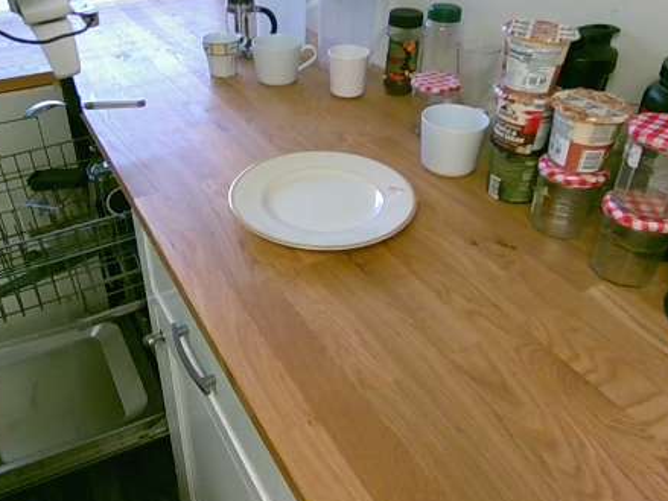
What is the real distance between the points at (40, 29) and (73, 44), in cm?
4.6
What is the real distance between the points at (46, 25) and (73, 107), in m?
0.175
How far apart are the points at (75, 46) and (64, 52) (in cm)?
1.7
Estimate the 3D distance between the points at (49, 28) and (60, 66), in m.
0.052
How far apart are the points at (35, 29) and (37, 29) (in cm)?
0.2
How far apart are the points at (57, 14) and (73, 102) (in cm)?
17.9
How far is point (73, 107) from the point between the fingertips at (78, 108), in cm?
1.6
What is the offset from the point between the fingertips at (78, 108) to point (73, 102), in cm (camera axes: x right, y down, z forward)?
0.0, -0.6, -2.1
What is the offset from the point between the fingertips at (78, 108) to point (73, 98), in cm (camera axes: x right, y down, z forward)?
0.2, -1.3, -2.7
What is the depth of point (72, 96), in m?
0.940
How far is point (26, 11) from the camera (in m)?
0.785
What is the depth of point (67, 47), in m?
0.818
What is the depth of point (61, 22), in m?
0.809
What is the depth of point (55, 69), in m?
0.824
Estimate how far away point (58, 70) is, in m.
0.826
